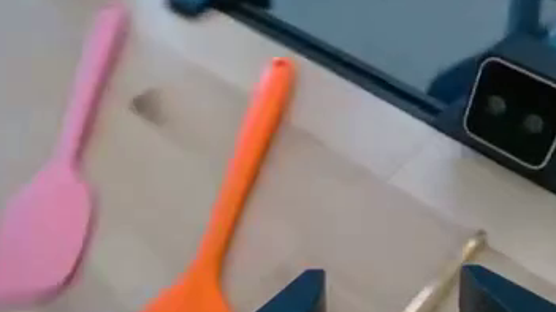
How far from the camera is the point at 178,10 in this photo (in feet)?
1.132

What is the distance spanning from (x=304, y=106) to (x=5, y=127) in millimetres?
153

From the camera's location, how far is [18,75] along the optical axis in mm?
309

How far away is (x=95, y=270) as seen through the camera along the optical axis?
8.45 inches

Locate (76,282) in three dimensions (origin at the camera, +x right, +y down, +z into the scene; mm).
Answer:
(-79, 51, 211)

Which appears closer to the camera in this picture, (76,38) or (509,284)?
(509,284)

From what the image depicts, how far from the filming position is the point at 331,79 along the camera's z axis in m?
0.286

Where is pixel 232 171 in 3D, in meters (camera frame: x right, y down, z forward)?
(-0.020, 0.008, 0.242)

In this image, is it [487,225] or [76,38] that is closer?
[487,225]

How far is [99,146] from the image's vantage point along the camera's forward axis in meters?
0.265

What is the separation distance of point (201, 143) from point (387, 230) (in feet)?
0.336

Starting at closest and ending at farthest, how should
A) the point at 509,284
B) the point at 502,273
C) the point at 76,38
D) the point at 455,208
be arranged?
the point at 509,284
the point at 502,273
the point at 455,208
the point at 76,38

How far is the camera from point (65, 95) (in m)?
0.294

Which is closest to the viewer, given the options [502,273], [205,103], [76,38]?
[502,273]

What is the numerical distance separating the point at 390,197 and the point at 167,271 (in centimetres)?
10.0

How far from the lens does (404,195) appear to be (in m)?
0.225

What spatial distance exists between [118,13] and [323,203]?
196mm

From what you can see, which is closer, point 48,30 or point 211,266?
point 211,266

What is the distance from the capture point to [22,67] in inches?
12.40

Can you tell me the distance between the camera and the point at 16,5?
0.363 m

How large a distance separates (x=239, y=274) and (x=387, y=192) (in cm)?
7.5

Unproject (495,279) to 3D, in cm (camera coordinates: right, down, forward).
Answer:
(4.1, 2.3, 9.2)

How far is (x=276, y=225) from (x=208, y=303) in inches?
1.73
